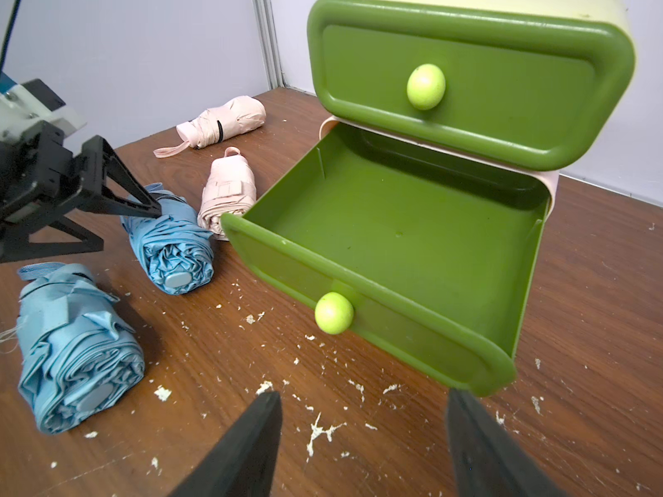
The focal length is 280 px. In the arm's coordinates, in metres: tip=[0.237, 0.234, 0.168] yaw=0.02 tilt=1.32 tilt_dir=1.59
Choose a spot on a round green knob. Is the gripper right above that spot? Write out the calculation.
Round green knob: pixel (427, 80)
Spot straight below the gripper: below the image
Offset right in the image ≈ 0.045 m
Offset up in the image ≈ 0.147 m
Image right, in the arm's axes = (cos(yaw), sin(yaw)) = (cos(0.02), sin(0.02)) = (1.000, 0.020)
Image up, in the arm's axes = (-sin(yaw), cos(yaw)) = (-0.020, 1.000)
Move = offset right × image right + offset up × image up = 0.045 × (1.000, 0.020) + 0.147 × (-0.020, 1.000) = (0.042, 0.148) m
Goal = tip + move = (0.237, 0.234) + (0.042, 0.148) = (0.279, 0.382) m
Length of the move = √(0.042² + 0.148²) = 0.154 m
Lined up (within 0.02 m)? 0.154 ≥ 0.02, so no
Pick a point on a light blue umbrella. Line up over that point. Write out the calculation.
Light blue umbrella: pixel (81, 351)
Spot straight below the gripper: below the image
Offset right in the image ≈ -0.205 m
Offset up in the image ≈ 0.071 m
Image right, in the arm's axes = (cos(yaw), sin(yaw)) = (cos(0.02), sin(0.02)) = (1.000, 0.020)
Image up, in the arm's axes = (-sin(yaw), cos(yaw)) = (-0.020, 1.000)
Move = offset right × image right + offset up × image up = -0.205 × (1.000, 0.020) + 0.071 × (-0.020, 1.000) = (-0.206, 0.067) m
Goal = tip + move = (0.237, 0.234) + (-0.206, 0.067) = (0.031, 0.301) m
Length of the move = √((-0.206)² + 0.067²) = 0.217 m
Lined up before the move (within 0.02 m)? 0.217 ≥ 0.02, so no
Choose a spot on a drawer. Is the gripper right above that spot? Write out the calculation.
Drawer: pixel (538, 73)
Spot straight below the gripper: below the image
Offset right in the image ≈ 0.097 m
Offset up in the image ≈ 0.125 m
Image right, in the arm's axes = (cos(yaw), sin(yaw)) = (cos(0.02), sin(0.02)) = (1.000, 0.020)
Image up, in the arm's axes = (-sin(yaw), cos(yaw)) = (-0.020, 1.000)
Move = offset right × image right + offset up × image up = 0.097 × (1.000, 0.020) + 0.125 × (-0.020, 1.000) = (0.095, 0.127) m
Goal = tip + move = (0.237, 0.234) + (0.095, 0.127) = (0.332, 0.361) m
Length of the move = √(0.095² + 0.127²) = 0.159 m
Lined up (within 0.02 m)? 0.159 ≥ 0.02, so no
